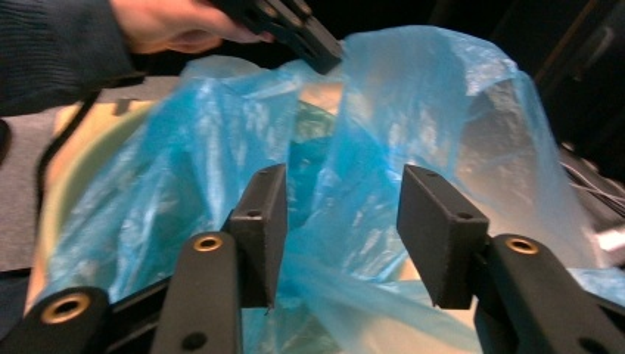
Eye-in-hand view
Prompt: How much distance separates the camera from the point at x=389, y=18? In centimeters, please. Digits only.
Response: 136.9

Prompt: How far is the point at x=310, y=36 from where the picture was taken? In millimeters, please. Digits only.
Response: 234

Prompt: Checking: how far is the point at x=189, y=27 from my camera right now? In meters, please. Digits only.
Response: 0.233

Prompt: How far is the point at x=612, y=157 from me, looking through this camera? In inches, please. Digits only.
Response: 67.0

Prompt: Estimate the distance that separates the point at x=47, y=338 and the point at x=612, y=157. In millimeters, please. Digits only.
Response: 2337

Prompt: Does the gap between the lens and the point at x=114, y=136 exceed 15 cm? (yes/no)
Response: yes

